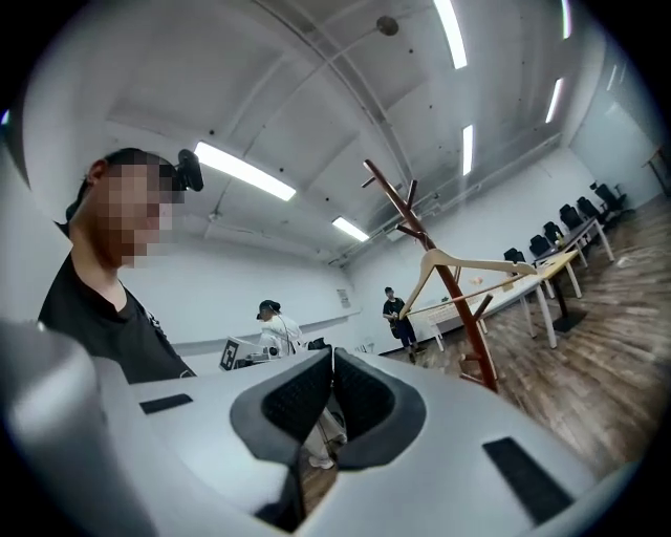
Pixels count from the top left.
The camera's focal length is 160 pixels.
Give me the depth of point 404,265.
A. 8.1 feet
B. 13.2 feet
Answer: B
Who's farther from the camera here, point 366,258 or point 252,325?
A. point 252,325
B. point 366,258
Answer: B
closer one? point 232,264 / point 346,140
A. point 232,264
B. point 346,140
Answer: B
